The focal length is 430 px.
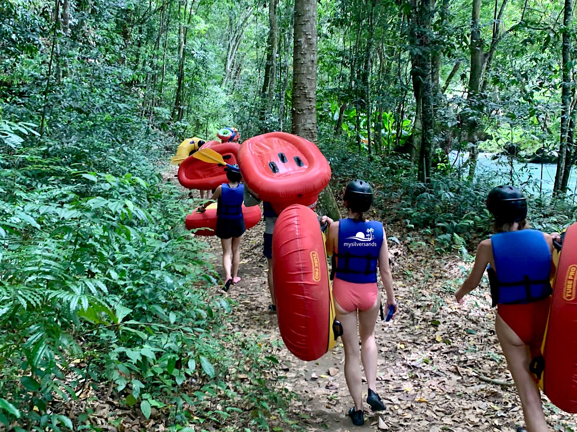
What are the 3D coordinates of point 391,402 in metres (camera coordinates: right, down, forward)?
(0.92, 1.65, 3.86)

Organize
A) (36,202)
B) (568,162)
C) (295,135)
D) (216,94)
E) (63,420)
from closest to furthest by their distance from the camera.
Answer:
(63,420) → (36,202) → (295,135) → (568,162) → (216,94)

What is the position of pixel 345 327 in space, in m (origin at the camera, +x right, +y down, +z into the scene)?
(0.45, 0.89, 3.45)

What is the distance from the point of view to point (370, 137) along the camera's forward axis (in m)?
11.7

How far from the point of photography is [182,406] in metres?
3.13

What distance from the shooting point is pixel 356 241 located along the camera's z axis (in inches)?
134

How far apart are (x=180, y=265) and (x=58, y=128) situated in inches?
218

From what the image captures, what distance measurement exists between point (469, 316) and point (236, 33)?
1172 inches

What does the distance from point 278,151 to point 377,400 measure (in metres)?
2.55

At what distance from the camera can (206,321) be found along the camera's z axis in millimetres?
4627

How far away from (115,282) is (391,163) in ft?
29.6

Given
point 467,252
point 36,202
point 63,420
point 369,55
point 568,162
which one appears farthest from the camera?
point 369,55

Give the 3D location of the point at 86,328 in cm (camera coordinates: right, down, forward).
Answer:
(-166, 92, 354)

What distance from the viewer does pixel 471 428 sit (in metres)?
3.48

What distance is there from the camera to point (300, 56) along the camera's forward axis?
6.92m

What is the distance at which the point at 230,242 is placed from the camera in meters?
6.40

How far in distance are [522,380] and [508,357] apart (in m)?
0.16

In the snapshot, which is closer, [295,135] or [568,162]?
[295,135]

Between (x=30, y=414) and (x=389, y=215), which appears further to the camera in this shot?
(x=389, y=215)

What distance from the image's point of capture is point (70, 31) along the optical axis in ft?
34.2

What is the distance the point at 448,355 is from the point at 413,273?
7.16ft

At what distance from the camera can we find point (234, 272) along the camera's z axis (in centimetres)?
660
